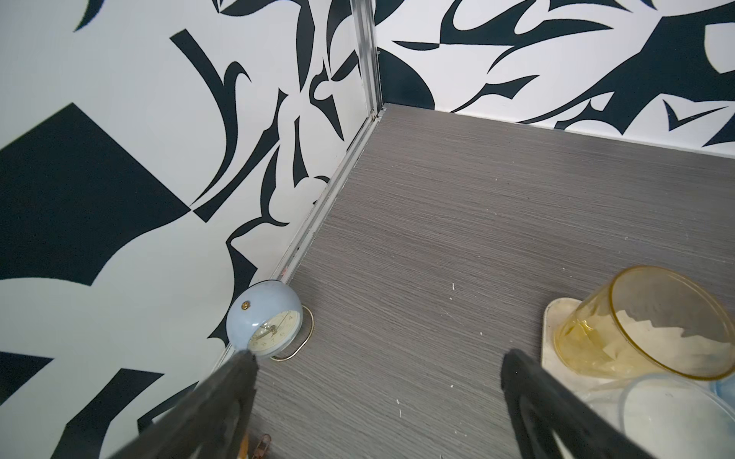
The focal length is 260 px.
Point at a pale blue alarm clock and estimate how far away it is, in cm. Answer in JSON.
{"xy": [266, 311], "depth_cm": 29.6}
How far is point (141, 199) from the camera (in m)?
0.25
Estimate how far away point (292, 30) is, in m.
0.38
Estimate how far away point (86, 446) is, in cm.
26.7
